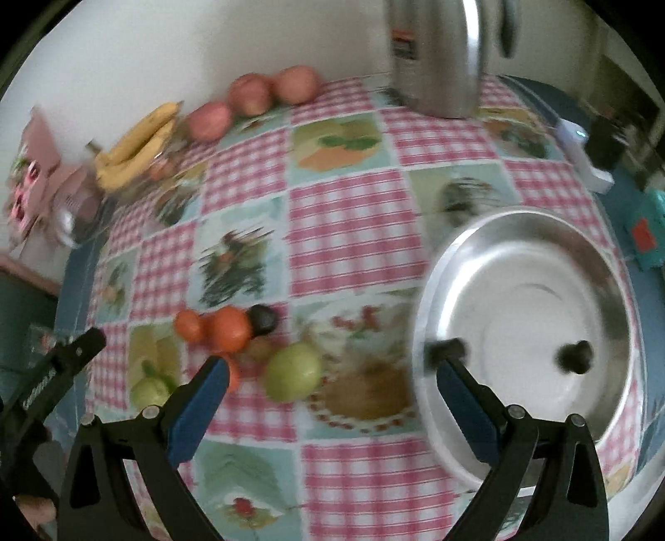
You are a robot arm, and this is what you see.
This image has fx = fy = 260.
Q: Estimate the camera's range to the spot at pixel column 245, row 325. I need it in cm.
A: Maybe 19.8 centimeters.
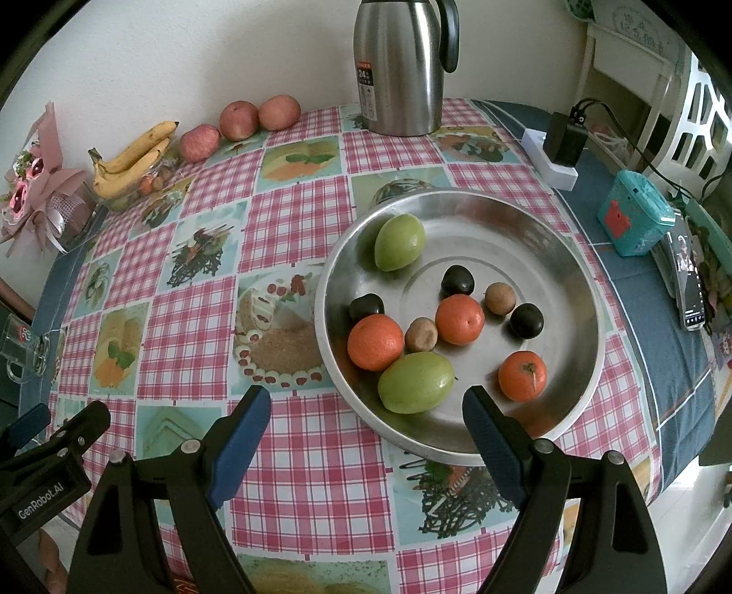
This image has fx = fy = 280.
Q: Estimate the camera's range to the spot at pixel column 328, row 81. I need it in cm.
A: Maybe 37.8 centimeters.
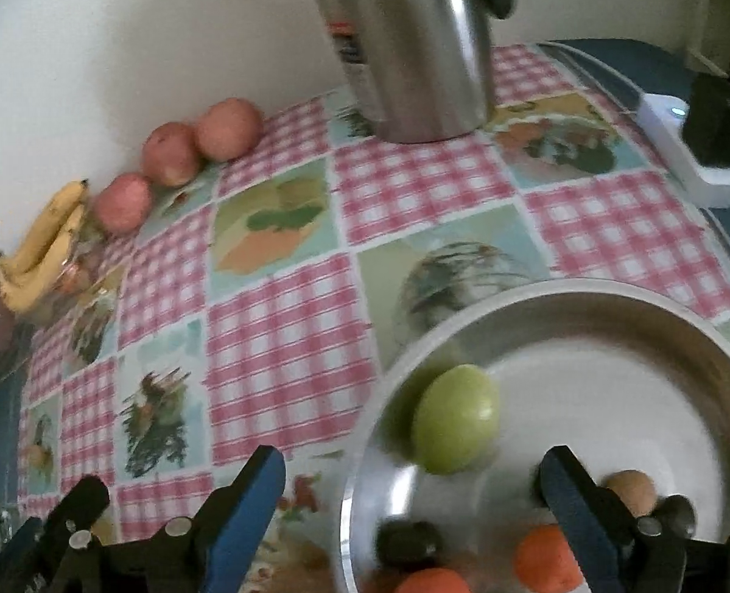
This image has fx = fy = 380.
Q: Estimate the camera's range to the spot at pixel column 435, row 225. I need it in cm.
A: Maybe 24.6 centimeters.
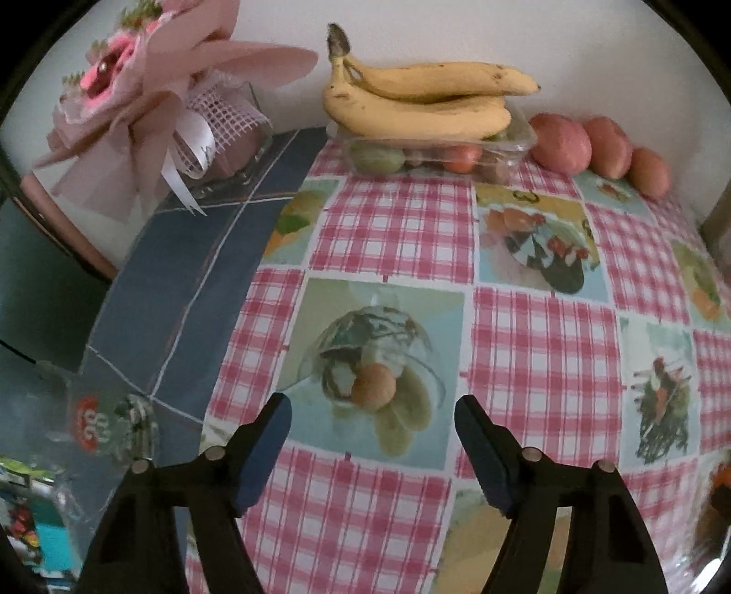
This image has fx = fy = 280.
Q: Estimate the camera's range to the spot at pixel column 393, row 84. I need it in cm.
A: Maybe 18.7 centimeters.
